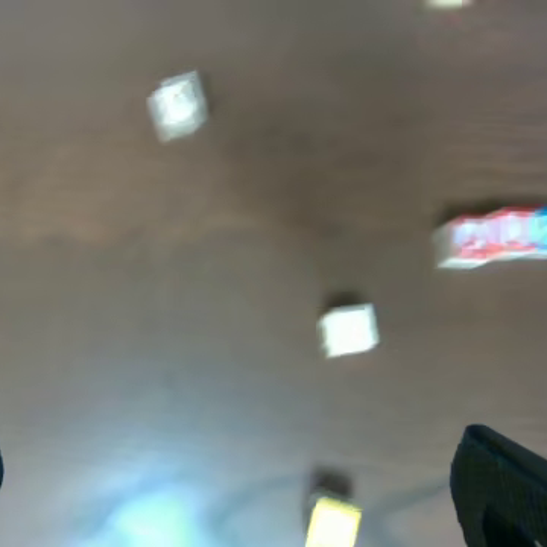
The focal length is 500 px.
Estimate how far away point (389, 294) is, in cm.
38.3
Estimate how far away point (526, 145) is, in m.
0.398
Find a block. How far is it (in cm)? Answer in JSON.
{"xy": [348, 324], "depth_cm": 35.1}
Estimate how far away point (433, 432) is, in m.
0.364
